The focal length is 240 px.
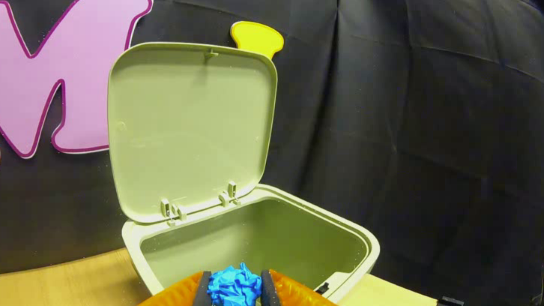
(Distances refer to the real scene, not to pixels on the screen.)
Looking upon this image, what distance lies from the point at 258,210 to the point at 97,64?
12.82 inches

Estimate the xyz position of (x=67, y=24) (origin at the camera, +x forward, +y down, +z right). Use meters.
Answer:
(0.190, -0.212, -0.261)

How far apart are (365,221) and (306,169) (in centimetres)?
27.8

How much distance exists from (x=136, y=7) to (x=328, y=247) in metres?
0.46

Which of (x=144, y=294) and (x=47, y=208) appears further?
(x=144, y=294)

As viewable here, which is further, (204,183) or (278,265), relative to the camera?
(278,265)

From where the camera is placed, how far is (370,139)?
2.161 feet

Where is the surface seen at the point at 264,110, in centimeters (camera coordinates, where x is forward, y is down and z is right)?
(27.6, -5.6, -0.7)

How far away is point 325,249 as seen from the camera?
260 millimetres

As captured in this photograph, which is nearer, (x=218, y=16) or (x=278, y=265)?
(x=278, y=265)

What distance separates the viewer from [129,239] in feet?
0.57

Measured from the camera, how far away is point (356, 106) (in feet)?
2.19

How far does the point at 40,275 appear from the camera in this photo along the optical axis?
0.904 ft

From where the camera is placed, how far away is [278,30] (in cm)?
46.5

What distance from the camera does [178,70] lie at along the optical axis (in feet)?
0.61

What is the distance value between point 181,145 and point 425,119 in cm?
63.1

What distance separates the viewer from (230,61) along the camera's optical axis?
0.22 m
